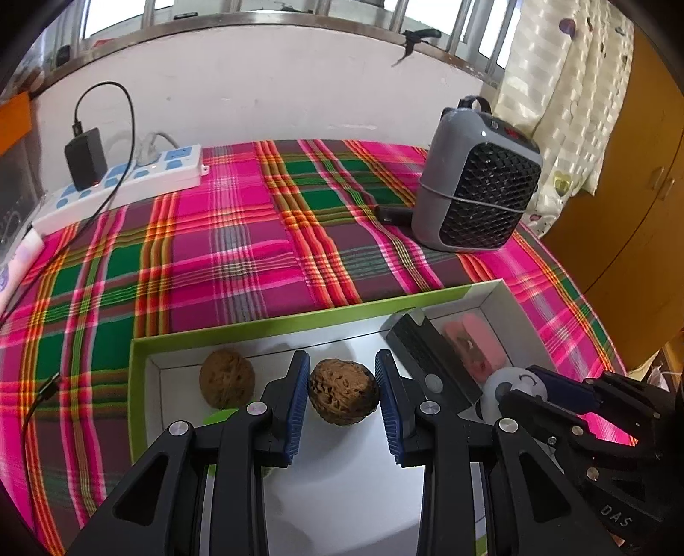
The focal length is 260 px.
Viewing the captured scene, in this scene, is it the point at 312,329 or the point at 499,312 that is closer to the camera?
the point at 312,329

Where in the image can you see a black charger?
(86, 156)

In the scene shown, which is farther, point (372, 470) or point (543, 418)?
point (372, 470)

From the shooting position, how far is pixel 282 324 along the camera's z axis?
0.408ft

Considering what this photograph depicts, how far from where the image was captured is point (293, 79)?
1.031ft

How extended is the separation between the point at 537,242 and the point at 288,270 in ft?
1.18

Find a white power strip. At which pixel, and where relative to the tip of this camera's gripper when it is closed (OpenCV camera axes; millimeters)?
[158,180], offset (-193, -151, 79)

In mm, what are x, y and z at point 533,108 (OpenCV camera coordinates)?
(449, -427, 380)

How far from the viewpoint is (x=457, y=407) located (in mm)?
124

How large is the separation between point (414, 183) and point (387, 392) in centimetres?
30.8

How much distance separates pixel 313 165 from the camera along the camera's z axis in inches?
12.04

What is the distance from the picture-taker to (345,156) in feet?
1.11

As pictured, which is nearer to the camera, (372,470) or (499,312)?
(372,470)

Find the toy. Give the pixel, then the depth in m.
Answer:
(511, 383), 0.119 m

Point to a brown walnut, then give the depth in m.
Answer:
[343,398], 0.100 m

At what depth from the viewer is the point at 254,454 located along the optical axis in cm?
6.1

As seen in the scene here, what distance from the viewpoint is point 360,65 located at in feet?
1.07

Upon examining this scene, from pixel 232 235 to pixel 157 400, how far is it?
14.0 centimetres

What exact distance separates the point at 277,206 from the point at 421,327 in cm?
17.3

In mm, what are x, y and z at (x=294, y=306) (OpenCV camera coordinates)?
(-30, 10, 168)

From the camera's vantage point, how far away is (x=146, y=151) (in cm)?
20.8

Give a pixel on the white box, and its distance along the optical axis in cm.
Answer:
[295, 325], 12.9 cm
